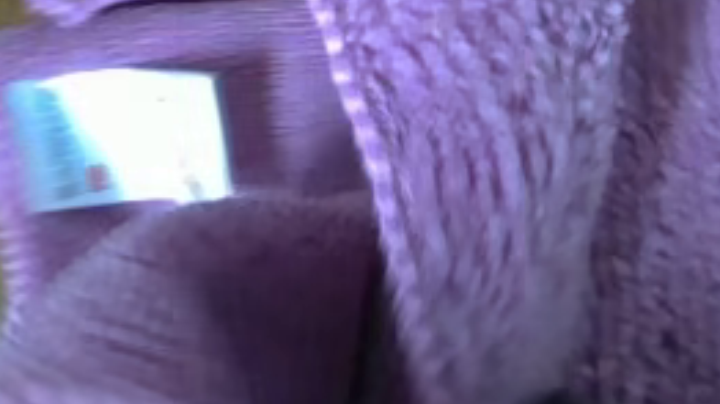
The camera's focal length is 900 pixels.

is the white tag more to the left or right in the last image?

Left

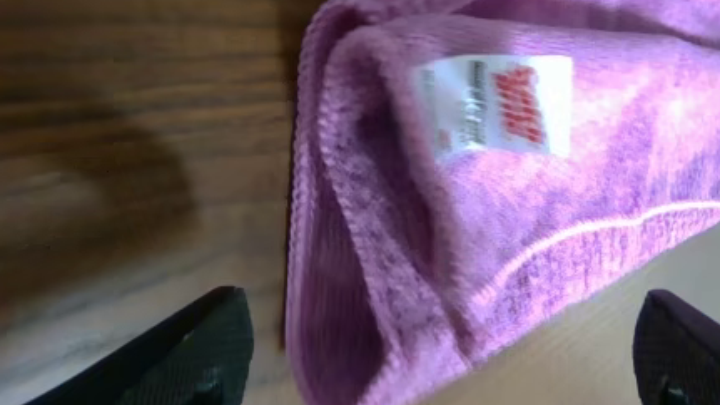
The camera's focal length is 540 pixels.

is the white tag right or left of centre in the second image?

Right

